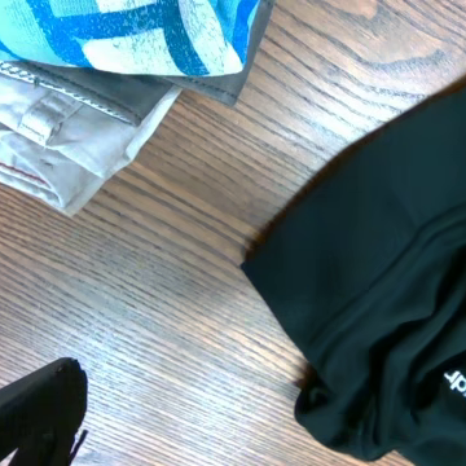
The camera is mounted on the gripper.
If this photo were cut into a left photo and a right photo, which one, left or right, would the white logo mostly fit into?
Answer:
right
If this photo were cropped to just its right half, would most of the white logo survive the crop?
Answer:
yes
